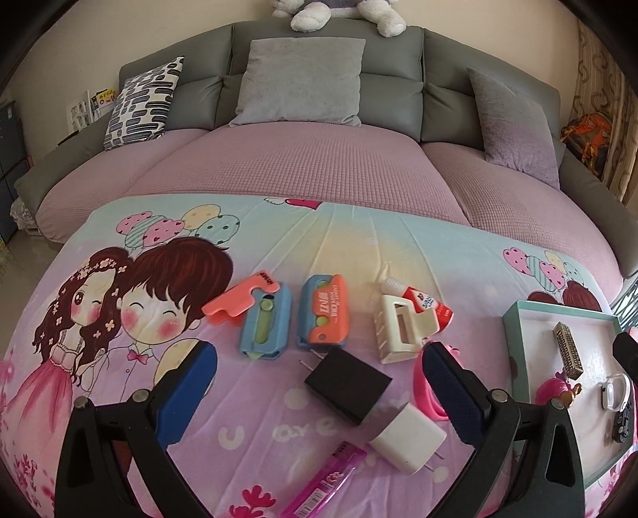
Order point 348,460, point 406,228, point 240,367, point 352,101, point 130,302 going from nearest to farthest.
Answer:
1. point 348,460
2. point 240,367
3. point 130,302
4. point 406,228
5. point 352,101

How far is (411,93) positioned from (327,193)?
0.67m

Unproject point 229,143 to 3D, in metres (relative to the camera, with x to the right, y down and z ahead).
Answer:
(-0.220, -0.325, 0.516)

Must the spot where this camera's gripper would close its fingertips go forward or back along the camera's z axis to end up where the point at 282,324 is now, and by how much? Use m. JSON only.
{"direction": "forward", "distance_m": 0.064}

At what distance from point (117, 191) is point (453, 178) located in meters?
0.85

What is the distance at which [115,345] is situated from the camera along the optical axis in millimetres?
178

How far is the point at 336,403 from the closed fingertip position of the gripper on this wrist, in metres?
0.06

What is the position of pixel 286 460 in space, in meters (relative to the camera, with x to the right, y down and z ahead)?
(-0.023, 0.132, 0.136)

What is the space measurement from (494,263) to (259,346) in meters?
0.30

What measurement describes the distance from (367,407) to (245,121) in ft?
2.52

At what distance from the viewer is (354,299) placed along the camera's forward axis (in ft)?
0.75

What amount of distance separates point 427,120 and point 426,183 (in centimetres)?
50.0

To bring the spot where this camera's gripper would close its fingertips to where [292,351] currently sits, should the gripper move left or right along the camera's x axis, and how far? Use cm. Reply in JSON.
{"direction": "left", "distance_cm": 2.1}

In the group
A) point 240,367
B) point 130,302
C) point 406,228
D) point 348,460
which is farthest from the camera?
point 406,228

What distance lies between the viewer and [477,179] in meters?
0.47

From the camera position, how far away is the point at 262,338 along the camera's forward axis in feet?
0.61

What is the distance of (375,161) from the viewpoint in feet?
1.49

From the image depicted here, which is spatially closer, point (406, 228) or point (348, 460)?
point (348, 460)

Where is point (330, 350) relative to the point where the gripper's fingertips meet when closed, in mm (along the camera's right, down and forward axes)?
(9, 20, 42)

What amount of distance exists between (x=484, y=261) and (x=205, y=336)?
33.3 centimetres

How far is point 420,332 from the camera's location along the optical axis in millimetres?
185

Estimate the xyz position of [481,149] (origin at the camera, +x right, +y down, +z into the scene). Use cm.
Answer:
(57.8, -44.4, 64.4)

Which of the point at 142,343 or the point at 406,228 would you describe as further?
the point at 406,228

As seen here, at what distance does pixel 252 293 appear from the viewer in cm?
21.0

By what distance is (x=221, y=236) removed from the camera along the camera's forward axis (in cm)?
27.8

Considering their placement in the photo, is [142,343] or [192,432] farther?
[142,343]

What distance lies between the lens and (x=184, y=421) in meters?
0.07
